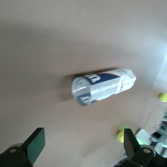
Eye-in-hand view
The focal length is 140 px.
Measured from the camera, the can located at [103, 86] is 0.343 m away.
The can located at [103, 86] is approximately 0.069 m in width.
